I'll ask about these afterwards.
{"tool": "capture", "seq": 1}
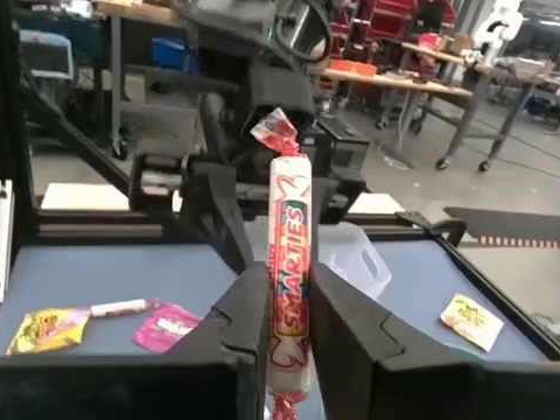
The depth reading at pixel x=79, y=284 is 0.5 meters.
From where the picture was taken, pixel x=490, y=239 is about 2.7 meters away.
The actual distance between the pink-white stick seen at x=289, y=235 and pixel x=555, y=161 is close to 5.2 meters.
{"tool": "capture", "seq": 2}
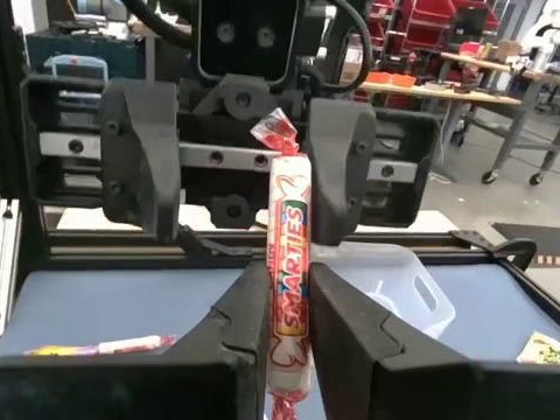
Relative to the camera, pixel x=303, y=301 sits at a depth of 0.1 meters.
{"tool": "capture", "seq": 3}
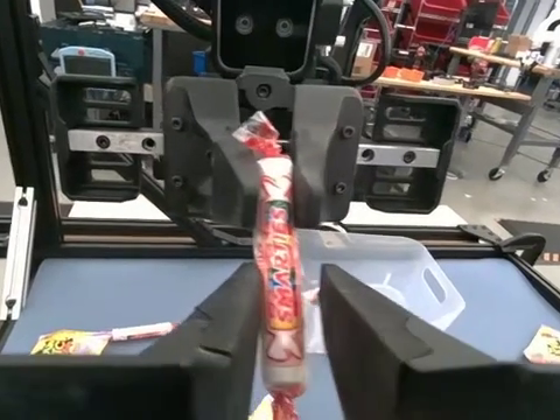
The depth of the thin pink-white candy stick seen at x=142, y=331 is 0.4 meters.
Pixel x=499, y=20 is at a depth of 4.0 meters.
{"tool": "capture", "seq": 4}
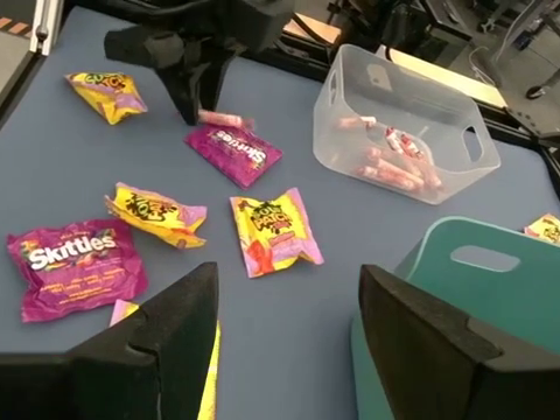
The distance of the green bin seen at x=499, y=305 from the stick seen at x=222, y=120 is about 0.3 meters.
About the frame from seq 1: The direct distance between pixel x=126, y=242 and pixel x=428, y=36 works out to 4.0 meters.
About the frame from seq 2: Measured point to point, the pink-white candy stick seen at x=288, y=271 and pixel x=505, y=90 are 3.8 meters apart.
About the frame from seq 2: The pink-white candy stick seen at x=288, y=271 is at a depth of 0.1 meters.
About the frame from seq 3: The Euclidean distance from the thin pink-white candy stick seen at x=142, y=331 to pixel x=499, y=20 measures 4.7 meters.
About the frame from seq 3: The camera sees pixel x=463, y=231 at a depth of 0.7 meters.
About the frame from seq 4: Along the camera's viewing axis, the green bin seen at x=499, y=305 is 0.3 meters out.
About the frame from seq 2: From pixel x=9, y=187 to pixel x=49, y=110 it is 0.3 meters.
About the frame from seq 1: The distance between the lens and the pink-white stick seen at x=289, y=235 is 0.1 meters.
